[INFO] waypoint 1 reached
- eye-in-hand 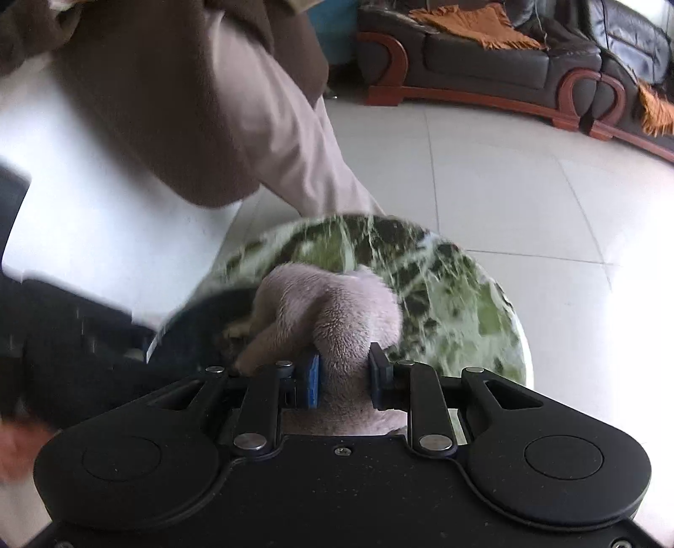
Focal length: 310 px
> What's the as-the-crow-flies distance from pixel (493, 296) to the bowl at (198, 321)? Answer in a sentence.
Measured in 3D, the distance from pixel (493, 296) to the bowl at (198, 321) is 21.0 cm.
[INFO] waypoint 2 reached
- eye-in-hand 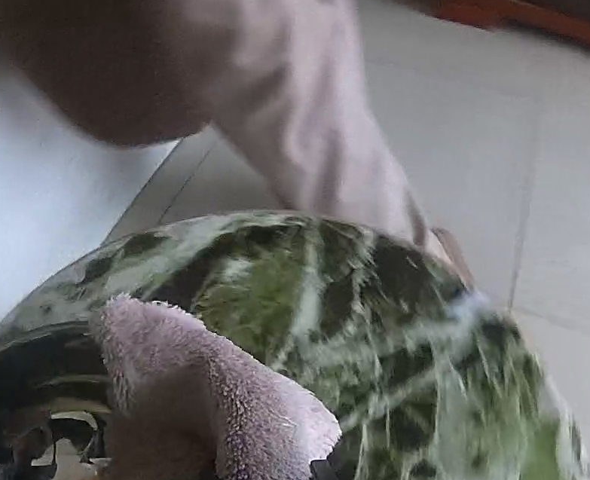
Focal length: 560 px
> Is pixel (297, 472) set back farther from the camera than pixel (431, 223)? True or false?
False.
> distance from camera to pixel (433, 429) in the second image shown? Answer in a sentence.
From where the picture was taken, pixel (433, 429) in the second image shown is about 20.1 cm away.
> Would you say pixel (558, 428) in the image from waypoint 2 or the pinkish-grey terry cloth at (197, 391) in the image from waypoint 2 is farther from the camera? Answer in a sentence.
Comparing pixel (558, 428) in the image from waypoint 2 with the pinkish-grey terry cloth at (197, 391) in the image from waypoint 2, the object at greater depth is pixel (558, 428) in the image from waypoint 2.
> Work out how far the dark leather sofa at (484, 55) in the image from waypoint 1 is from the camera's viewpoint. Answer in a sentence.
The dark leather sofa at (484, 55) in the image from waypoint 1 has a depth from the camera of 98.0 cm.
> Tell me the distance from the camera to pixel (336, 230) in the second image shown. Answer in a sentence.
Looking through the camera, pixel (336, 230) in the second image shown is about 26.7 cm away.
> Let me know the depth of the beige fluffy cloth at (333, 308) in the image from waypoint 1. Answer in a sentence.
The picture puts the beige fluffy cloth at (333, 308) in the image from waypoint 1 at a depth of 13.3 cm.
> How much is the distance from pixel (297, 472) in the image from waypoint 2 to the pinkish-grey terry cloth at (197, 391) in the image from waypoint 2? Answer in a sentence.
The 3D distance between pixel (297, 472) in the image from waypoint 2 and the pinkish-grey terry cloth at (197, 391) in the image from waypoint 2 comes to 3.3 cm.
